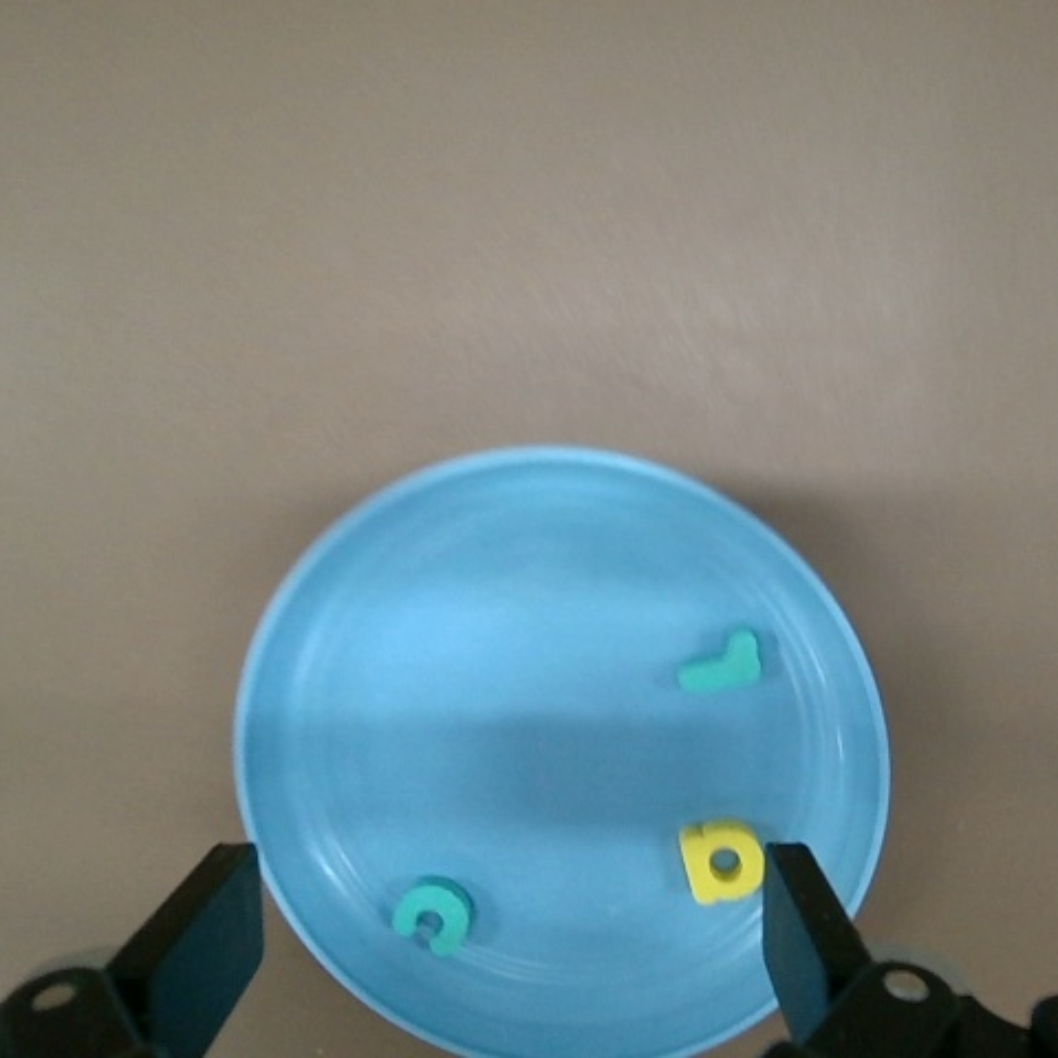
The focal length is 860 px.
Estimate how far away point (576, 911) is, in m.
0.280
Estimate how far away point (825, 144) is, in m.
0.244
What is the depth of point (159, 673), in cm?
28.8
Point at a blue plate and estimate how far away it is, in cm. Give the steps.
Location: (519, 596)
Edges: (234, 752), (889, 752)
Size in the image = 889 − 234 = 655 px
Actual size ≈ 19.5 cm
Depth = focal length × actual size / size in the image = 860 × 19.5 / 655 = 25.6 cm
